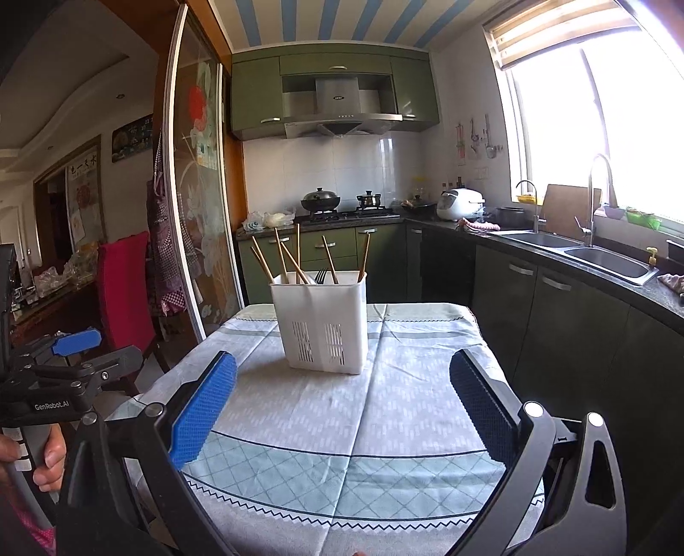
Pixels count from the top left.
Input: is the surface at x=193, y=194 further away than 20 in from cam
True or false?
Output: true
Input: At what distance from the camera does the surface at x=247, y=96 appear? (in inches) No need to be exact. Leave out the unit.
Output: 63
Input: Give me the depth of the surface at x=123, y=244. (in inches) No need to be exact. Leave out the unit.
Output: 32
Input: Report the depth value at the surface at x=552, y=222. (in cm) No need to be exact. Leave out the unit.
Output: 103
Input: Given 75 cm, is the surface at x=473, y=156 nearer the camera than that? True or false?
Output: false
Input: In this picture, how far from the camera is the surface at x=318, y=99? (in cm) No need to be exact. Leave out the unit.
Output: 176
